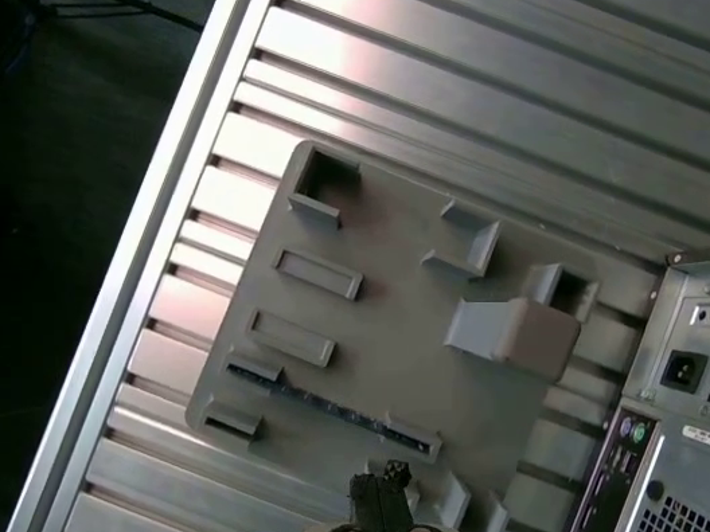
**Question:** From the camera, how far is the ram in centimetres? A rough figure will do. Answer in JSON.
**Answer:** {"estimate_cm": 34}

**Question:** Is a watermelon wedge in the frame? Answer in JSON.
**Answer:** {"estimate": false}

